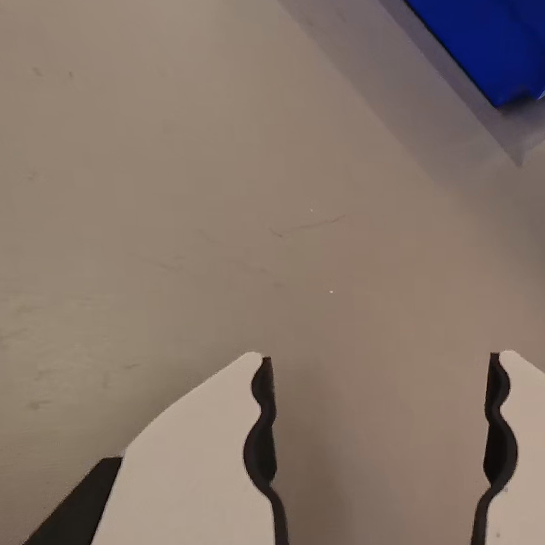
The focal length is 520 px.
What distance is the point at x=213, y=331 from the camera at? Approximately 21.5 cm.
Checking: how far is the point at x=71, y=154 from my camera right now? Approximately 24.3 cm.
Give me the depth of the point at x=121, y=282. Approximately 21.6 cm.
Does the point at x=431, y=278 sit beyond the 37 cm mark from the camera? No.
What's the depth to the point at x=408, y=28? Approximately 39.2 cm.
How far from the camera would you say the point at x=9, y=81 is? Approximately 25.4 cm.
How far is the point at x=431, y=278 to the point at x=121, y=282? Approximately 14.8 cm.
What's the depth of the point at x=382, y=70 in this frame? Approximately 35.4 cm.
